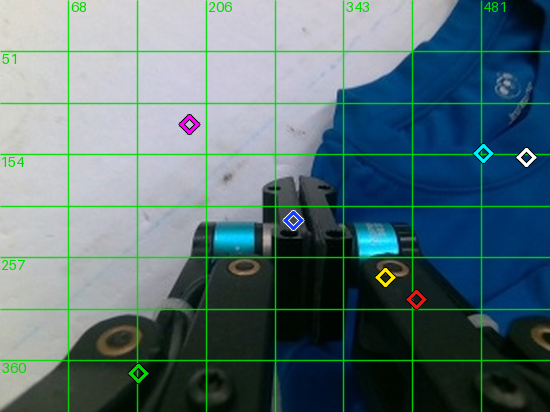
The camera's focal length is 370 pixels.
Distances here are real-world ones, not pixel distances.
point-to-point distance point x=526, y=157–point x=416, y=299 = 10.9 cm.
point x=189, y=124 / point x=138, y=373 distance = 10.5 cm.
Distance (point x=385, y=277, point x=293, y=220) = 2.5 cm.
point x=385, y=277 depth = 7.0 cm.
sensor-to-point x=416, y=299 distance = 6.4 cm.
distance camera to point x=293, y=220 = 8.6 cm.
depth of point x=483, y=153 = 13.2 cm.
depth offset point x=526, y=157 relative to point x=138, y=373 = 9.1 cm.
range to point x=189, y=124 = 14.0 cm.
